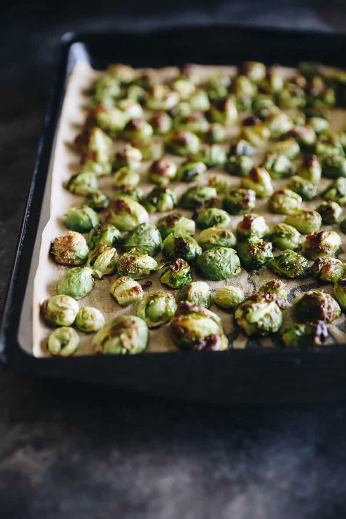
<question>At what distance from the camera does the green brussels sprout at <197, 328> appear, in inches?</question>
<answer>The camera is separated from the green brussels sprout at <197, 328> by 18.9 in.</answer>
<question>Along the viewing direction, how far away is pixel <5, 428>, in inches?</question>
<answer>Seen from the camera, pixel <5, 428> lies at a depth of 18.3 in.</answer>
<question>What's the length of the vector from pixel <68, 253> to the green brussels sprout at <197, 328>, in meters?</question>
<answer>The green brussels sprout at <197, 328> lies at a distance from pixel <68, 253> of about 0.123 m.</answer>
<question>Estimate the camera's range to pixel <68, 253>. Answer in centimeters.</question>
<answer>Pixel <68, 253> sits 54.2 cm from the camera.</answer>
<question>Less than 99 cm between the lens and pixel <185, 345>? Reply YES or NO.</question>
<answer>YES</answer>
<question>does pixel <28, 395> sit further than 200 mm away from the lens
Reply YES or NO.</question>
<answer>YES</answer>
